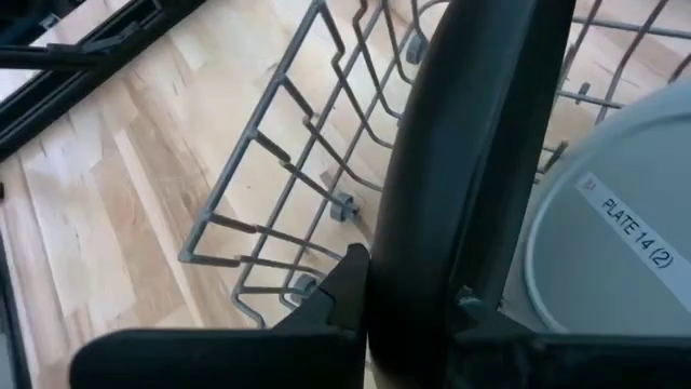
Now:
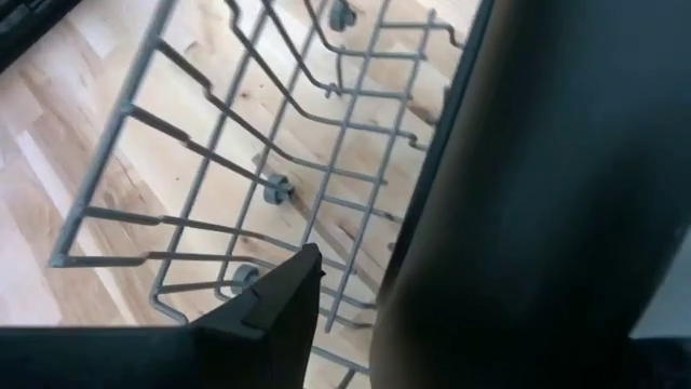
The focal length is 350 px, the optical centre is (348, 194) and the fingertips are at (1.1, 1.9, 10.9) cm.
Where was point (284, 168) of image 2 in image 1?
[350, 188]
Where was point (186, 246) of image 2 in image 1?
[265, 253]
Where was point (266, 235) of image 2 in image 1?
[328, 248]
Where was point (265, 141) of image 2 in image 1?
[340, 162]
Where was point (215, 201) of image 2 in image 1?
[290, 213]
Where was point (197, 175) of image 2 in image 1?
[284, 191]
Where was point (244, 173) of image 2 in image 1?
[320, 191]
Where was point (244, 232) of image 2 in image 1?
[311, 245]
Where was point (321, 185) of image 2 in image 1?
[380, 207]
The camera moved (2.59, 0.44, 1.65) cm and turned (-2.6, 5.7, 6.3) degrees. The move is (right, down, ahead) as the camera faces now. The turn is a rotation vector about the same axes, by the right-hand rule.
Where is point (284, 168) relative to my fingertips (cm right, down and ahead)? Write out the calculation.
Match in image 1: (350, 188)
Lens distortion: small
With the camera's turn undone = (350, 188) rotated by (2.6, -5.7, -6.3) degrees = (314, 174)
Disparity in x = 314 - 284 = 30 px
Pixels from centre = 314 - 348 = -34 px
Depth = (focal length * move right - pixels from centre * move ahead) / disparity = (350 * 2.59 - (-34) * 1.65) / 30 = (906.5 - (-56.1)) / 30 = 962.6 / 30 = 32.1 cm
Right of the camera = (x - centre x) * depth / focal length = (284 - 348) * 32.1 / 350 = -5.9 cm
Down from the camera = (y - centre y) * depth / focal length = (168 - 194) * 32.1 / 350 = -2.4 cm
From the fingertips = (right, down, depth) - fingertips = (-5.9, -2.4, 32.1) - (1.1, 1.9, 10.9) = (-7.0, -4.3, 21.2) cm
Between the fingers? no
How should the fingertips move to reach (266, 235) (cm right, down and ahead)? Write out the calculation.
Match in image 1: (328, 248)
Lens distortion: small
With the camera's turn undone = (328, 248) rotated by (2.6, -5.7, -6.3) degrees = (298, 236)
Disparity in x = 298 - 266 = 32 px
Pixels from centre = 298 - 348 = -50 px
Depth = (focal length * move right - pixels from centre * move ahead) / disparity = (350 * 2.59 - (-50) * 1.65) / 32 = (906.5 - (-82.5)) / 32 = 989 / 32 = 30.9 cm
Right of the camera = (x - centre x) * depth / focal length = (266 - 348) * 30.9 / 350 = -7.2 cm
Down from the camera = (y - centre y) * depth / focal length = (235 - 194) * 30.9 / 350 = 3.6 cm
From the fingertips = (right, down, depth) - fingertips = (-7.2, 3.6, 30.9) - (1.1, 1.9, 10.9) = (-8.3, 1.7, 20.0) cm
Between the fingers? no
